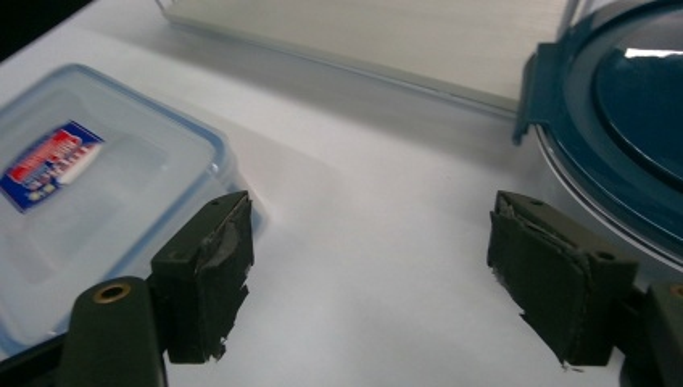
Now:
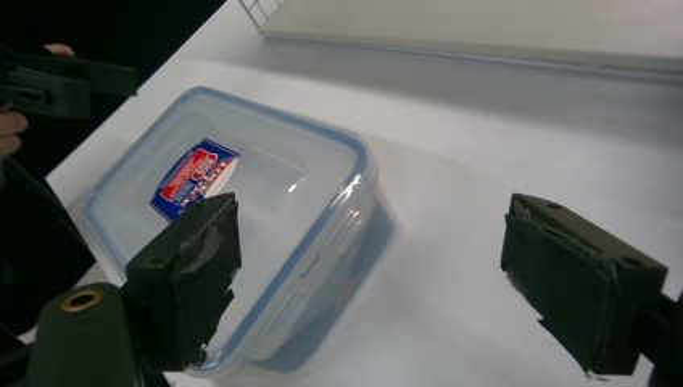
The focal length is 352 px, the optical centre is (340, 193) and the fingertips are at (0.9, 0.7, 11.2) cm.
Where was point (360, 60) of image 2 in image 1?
[260, 59]
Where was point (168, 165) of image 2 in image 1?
[23, 144]
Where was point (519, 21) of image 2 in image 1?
[396, 45]
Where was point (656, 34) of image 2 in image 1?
[488, 74]
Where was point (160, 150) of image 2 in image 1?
[18, 127]
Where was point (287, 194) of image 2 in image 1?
[148, 181]
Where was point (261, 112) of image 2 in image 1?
[135, 99]
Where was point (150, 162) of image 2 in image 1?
[4, 138]
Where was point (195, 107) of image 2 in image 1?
[67, 85]
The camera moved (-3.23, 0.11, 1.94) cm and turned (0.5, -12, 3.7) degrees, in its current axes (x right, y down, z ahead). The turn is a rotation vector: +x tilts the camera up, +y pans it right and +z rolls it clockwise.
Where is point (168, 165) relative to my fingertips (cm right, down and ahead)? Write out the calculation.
In image 1: (23, 144)
Lens distortion: small
Without the rotation = (23, 144) rotated by (-0.5, 12, -3.7) degrees = (135, 169)
Parallax in x = 135 - 168 = -33 px
Pixels from centre = 135 - 340 = -205 px
Depth = (focal length * move right - pixels from centre * move ahead) / parallax = (352 * (-3.23) - (-205) * 1.94) / (-33) = (-1136.96 - (-397.7)) / (-33) = -739.26 / (-33) = 22.4 cm
Right of the camera = (x - centre x) * depth / focal length = (168 - 340) * 22.4 / 352 = -10.9 cm
Down from the camera = (y - centre y) * depth / focal length = (165 - 193) * 22.4 / 352 = -1.8 cm
Offset = (right, down, depth) - fingertips = (-10.9, -1.8, 22.4) - (0.9, 0.7, 11.2) = (-11.8, -2.5, 11.2) cm
Would the fingertips close on that exact spot? no
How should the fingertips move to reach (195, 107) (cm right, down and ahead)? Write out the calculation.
In image 1: (67, 85)
Lens distortion: small, but the parallax is too slight for a reliable depth
Depth by eye ~ 24.5 cm
Right of the camera = (x - centre x) * depth / focal length = (195 - 340) * 24.5 / 352 = -10.1 cm
Down from the camera = (y - centre y) * depth / focal length = (107 - 193) * 24.5 / 352 = -6.0 cm
Offset = (right, down, depth) - fingertips = (-10.1, -6.0, 24.5) - (0.9, 0.7, 11.2) = (-11.0, -6.7, 13.3) cm
Would the fingertips close on that exact spot? no
